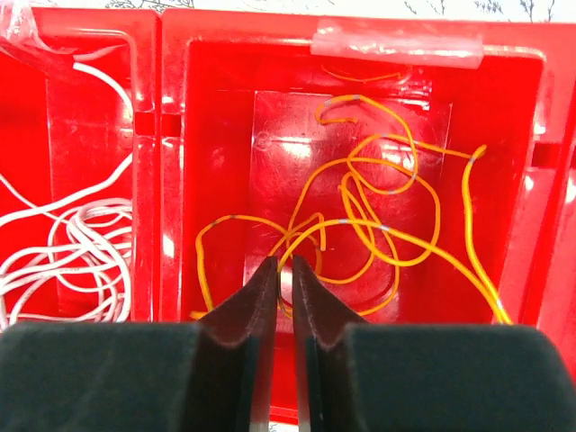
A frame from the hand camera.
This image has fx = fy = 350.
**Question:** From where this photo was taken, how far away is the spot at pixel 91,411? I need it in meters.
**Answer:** 0.03

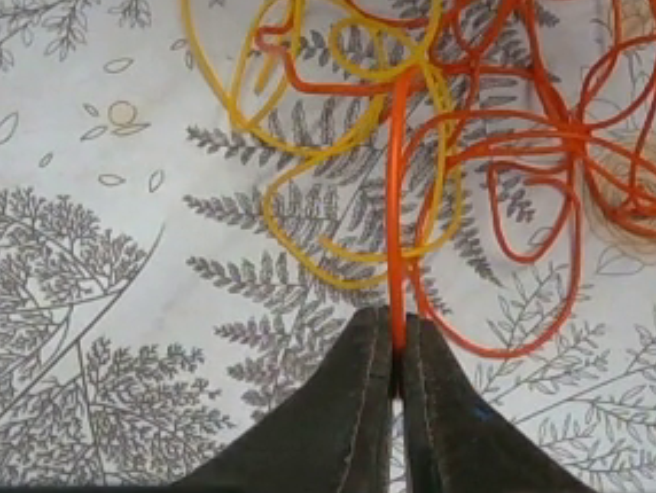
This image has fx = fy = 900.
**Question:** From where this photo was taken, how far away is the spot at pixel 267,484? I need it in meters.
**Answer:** 0.08

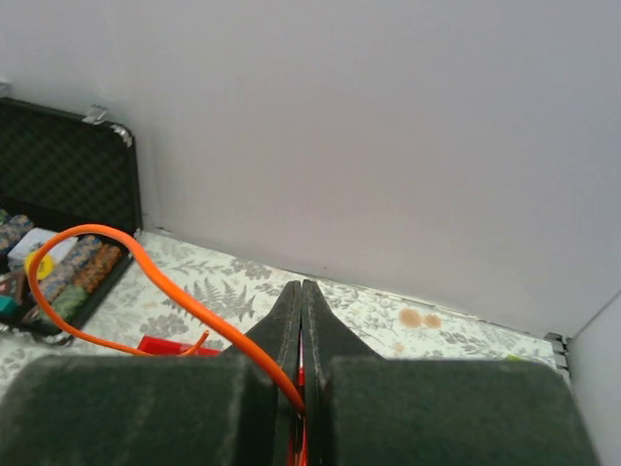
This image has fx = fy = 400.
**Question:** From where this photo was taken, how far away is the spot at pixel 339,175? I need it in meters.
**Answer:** 0.61

